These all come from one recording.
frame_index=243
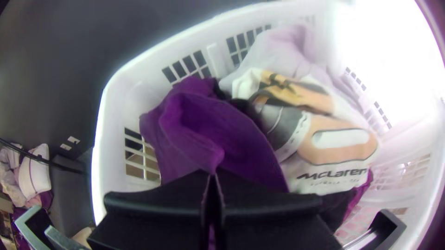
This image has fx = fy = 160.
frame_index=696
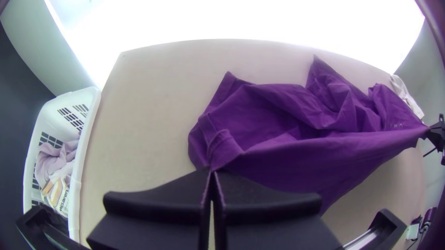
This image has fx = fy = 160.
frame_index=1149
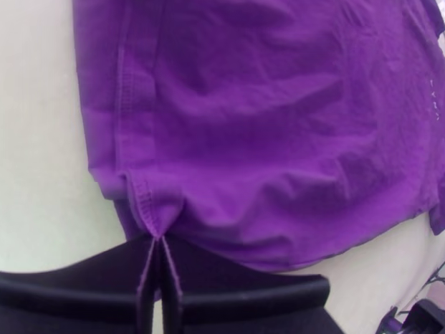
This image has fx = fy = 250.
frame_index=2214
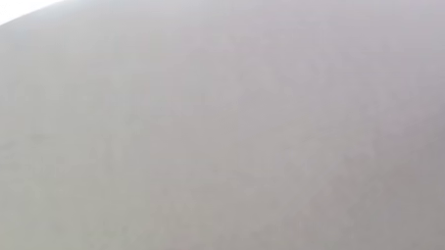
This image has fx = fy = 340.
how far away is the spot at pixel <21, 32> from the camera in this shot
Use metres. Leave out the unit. 0.309
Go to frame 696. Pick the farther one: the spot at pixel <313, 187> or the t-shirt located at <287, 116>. t-shirt located at <287, 116>
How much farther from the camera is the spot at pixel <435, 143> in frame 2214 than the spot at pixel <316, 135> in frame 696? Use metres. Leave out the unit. 0.131
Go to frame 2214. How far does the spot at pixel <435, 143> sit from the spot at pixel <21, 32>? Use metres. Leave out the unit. 0.497
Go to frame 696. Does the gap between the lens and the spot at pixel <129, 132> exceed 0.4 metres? No.
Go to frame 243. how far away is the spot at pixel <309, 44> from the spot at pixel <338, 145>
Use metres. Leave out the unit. 0.240
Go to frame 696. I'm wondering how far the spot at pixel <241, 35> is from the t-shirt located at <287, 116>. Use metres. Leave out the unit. 0.304
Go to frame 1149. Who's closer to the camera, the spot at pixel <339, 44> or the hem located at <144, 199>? hem located at <144, 199>
